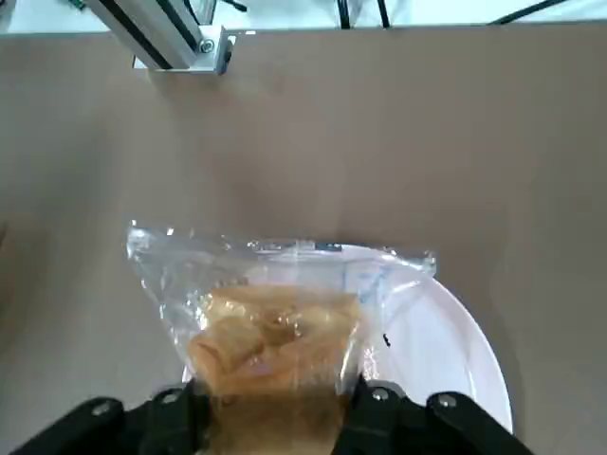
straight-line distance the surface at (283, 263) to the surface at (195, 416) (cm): 15.7
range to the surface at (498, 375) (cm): 19.3
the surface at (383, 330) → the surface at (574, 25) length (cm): 23.9
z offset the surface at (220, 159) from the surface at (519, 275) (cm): 5.5
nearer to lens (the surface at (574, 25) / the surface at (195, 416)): surface at (195, 416)
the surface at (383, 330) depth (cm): 21.9
